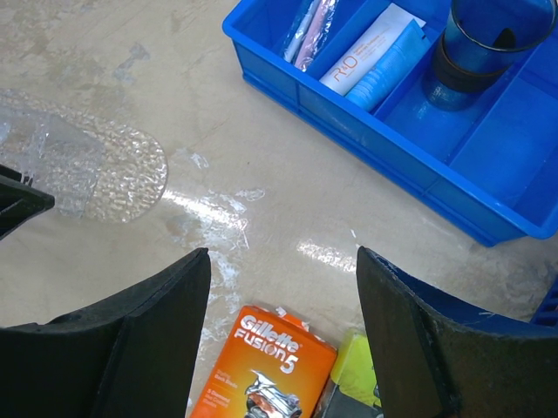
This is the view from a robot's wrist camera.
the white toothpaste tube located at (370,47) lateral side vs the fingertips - Right
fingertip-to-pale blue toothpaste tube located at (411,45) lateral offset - Right by 14.0 centimetres
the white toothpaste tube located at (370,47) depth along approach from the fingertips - 30.0 centimetres
